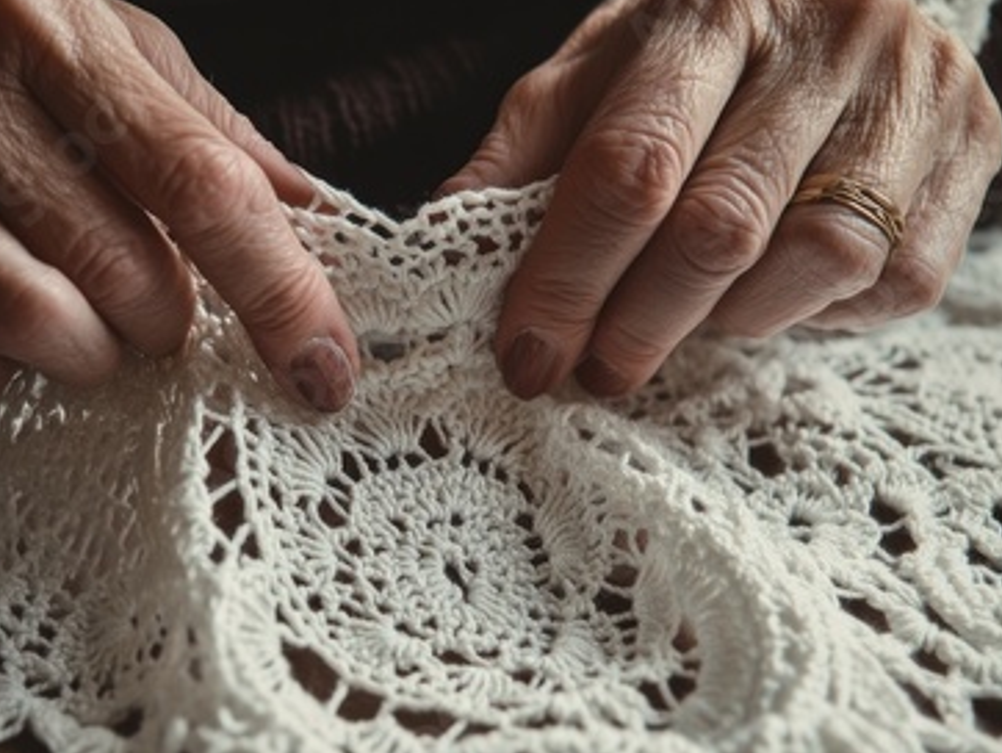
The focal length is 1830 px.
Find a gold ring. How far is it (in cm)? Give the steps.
Location: (856, 203)
Edges: (806, 178), (903, 228)
Span in the image = sqrt((903 - 806)^2 + (228 - 178)^2) = 109 px
Actual span: about 1.9 cm
Depth = focal length * actual span / span in the image = 1830 * 1.9 / 109 = 31.9 cm
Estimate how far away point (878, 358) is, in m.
0.356
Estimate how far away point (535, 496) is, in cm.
31.0
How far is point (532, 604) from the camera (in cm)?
29.3
